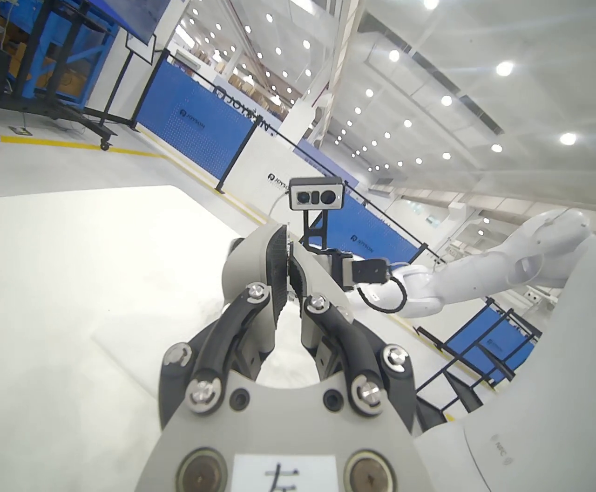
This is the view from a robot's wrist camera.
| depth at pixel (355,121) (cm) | 566.4 |
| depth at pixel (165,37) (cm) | 246.2 |
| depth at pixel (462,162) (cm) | 489.6 |
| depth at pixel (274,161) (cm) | 293.6 |
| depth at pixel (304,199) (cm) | 26.8 |
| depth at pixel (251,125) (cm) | 281.8 |
